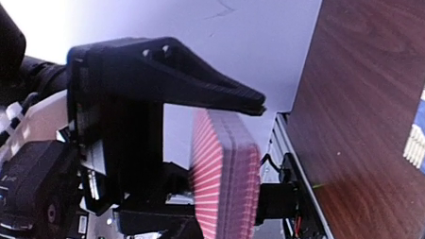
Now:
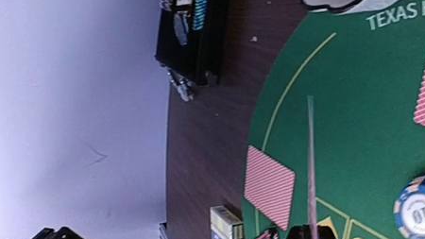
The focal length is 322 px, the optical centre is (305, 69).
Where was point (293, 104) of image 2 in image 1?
out of view
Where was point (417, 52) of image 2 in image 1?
out of view
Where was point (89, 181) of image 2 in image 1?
[202, 40]
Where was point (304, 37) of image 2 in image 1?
out of view
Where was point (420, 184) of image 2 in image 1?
out of view
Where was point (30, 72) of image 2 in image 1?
out of view
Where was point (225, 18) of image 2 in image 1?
out of view
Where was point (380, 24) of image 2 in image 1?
out of view
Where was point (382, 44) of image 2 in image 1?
out of view
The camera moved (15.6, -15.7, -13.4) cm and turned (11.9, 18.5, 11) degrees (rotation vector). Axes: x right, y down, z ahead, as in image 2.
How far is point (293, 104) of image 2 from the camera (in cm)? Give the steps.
Match in image 1: out of view, so can't triangulate
Depth by eye ≈ 30.4 cm
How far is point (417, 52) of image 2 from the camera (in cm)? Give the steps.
Match in image 1: out of view, so can't triangulate
Depth by eye ≈ 20.3 cm
